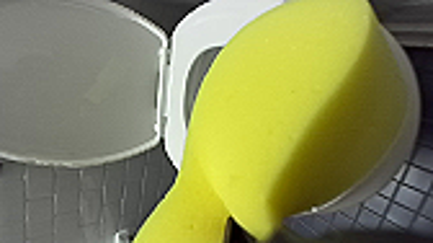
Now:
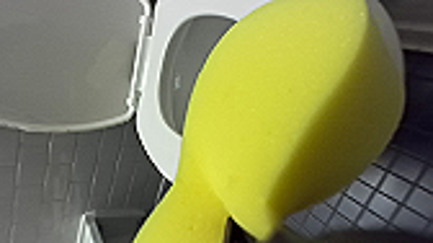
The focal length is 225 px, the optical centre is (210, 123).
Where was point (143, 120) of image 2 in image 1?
[171, 140]
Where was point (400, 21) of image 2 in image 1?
[405, 24]
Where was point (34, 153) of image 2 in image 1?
[68, 183]
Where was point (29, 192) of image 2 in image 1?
[67, 219]
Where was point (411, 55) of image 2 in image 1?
[418, 52]
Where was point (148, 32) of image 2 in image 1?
[167, 62]
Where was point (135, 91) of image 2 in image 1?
[161, 117]
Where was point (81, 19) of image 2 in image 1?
[107, 59]
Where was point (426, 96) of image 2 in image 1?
out of view
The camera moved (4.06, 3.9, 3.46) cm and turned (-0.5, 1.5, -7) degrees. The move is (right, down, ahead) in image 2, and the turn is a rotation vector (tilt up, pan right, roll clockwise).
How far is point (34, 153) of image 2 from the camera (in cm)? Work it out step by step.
Same point in image 1: (68, 183)
Lens distortion: small
Without the rotation = (68, 183) rotated by (0.5, -1.5, 7) degrees = (54, 164)
Disparity in x = 54 - 34 = 20 px
Pixels from centre = 54 - 210 = -156 px
Depth = (focal length · move right - pixels from centre · move ahead) / disparity = (225 · 4.06 - (-156) · 3.46) / 20 = (913.5 - (-539.76)) / 20 = 1453.26 / 20 = 72.7 cm
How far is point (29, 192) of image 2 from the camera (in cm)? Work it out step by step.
Same point in image 1: (67, 219)
Lens distortion: small
Without the rotation = (67, 219) rotated by (0.5, -1.5, 7) degrees = (48, 200)
Disparity in x = 48 - 29 = 19 px
Pixels from centre = 48 - 210 = -162 px
Depth = (focal length · move right - pixels from centre · move ahead) / disparity = (225 · 4.06 - (-162) · 3.46) / 19 = (913.5 - (-560.52)) / 19 = 1474.02 / 19 = 77.6 cm
